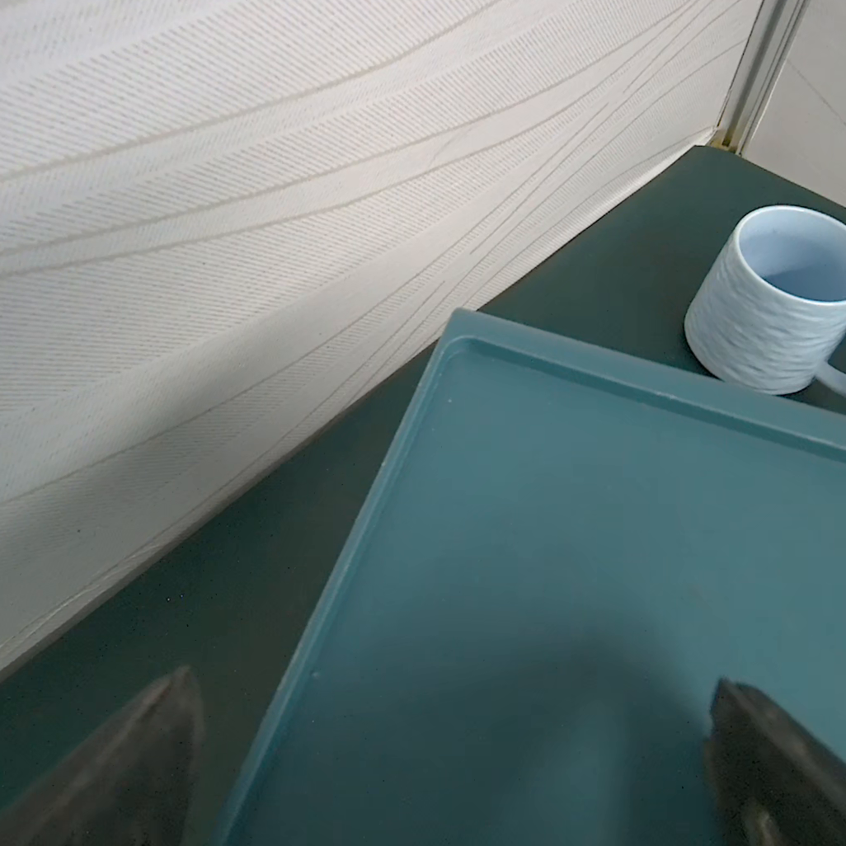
sideways alignment to the light blue mug @ x=770, y=303 = Right by 19 centimetres
axial distance tip to the light blue mug @ x=770, y=303 = 27 centimetres
